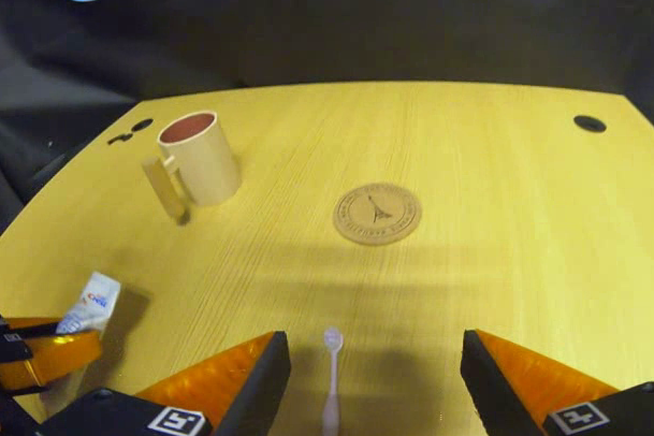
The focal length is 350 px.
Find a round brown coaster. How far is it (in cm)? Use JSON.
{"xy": [380, 207], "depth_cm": 34.5}
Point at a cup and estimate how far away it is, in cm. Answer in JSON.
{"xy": [199, 159], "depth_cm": 33.5}
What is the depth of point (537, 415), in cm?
7.1
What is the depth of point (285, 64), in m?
0.569
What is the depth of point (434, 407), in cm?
18.6
